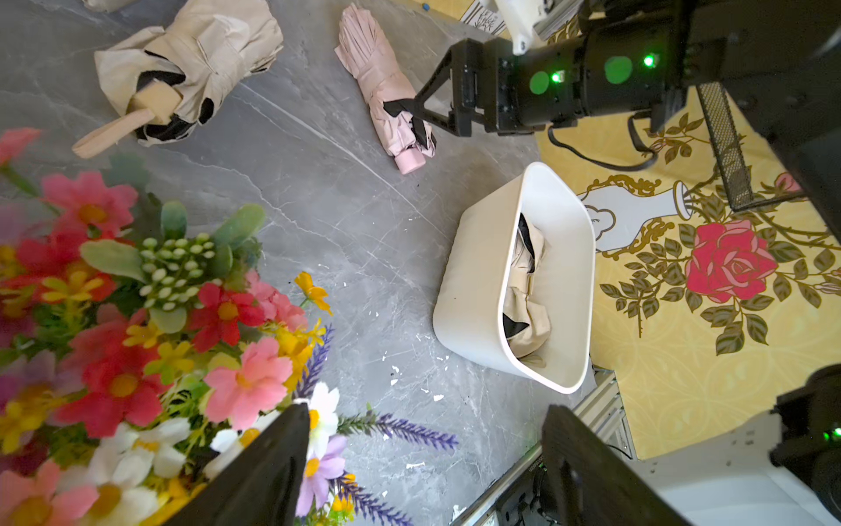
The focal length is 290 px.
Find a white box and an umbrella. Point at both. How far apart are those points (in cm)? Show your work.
White box: pixel (468, 307), depth ≈ 33.2 cm
Umbrella: pixel (366, 53), depth ≈ 36.3 cm
Gap across the image ≈ 31.4 cm
Depth gap = 36.3 - 33.2 = 3.1 cm
Distance = √(gap across the image² + depth gap²) = √(31.4² + 3.1²) = 31.6 cm
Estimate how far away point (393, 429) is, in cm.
15.8
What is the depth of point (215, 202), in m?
0.284
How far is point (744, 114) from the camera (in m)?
0.163
